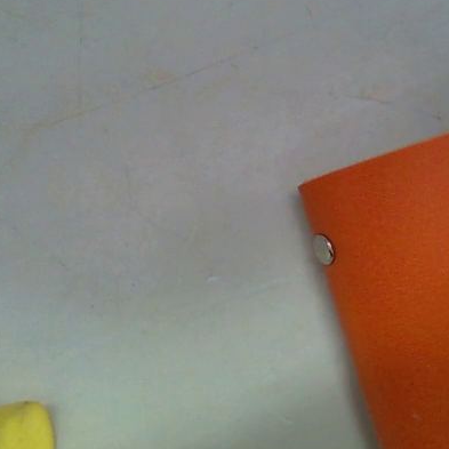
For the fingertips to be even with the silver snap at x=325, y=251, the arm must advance 13 mm.
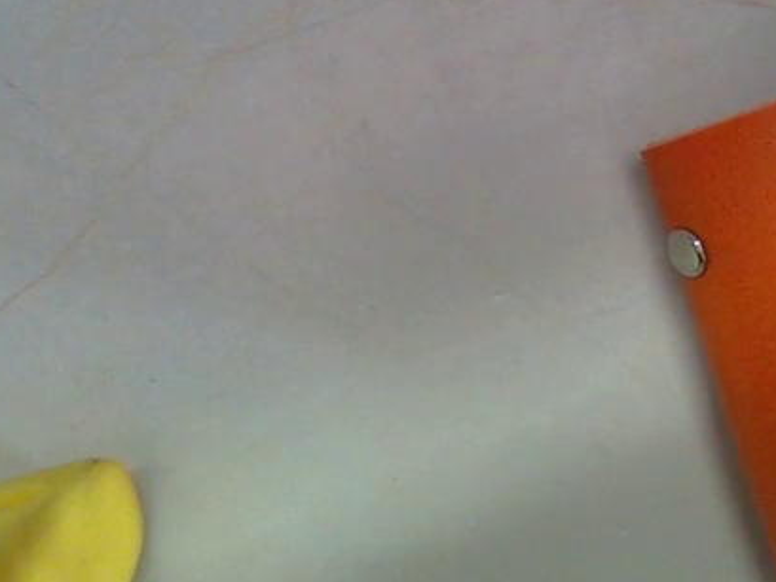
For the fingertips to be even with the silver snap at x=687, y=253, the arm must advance 11 mm.
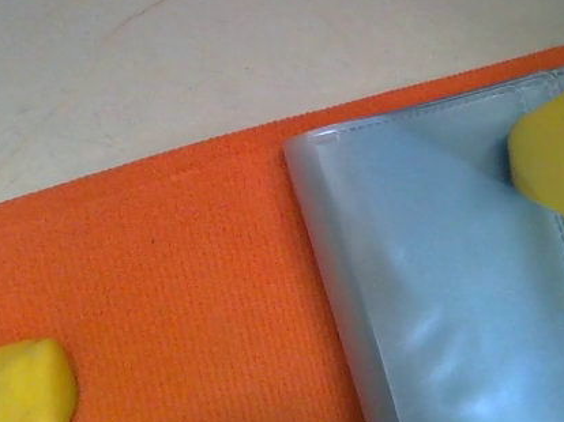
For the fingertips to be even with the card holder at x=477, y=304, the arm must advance 15 mm.
